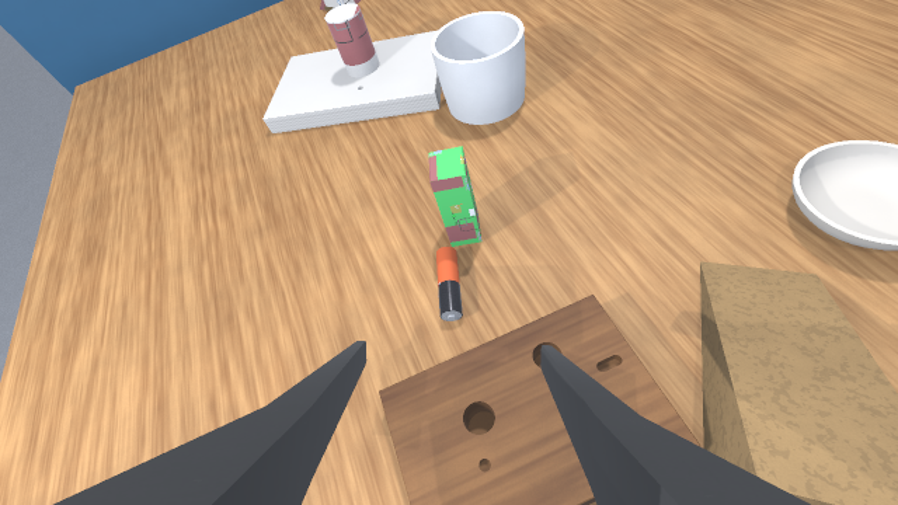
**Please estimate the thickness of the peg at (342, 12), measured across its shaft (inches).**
1.3in

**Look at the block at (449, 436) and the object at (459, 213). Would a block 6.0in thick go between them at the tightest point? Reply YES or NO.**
NO

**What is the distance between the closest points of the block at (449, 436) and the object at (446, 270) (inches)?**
1.2in

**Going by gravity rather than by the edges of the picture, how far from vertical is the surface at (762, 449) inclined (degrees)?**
63°

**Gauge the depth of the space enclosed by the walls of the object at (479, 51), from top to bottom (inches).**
2.2in

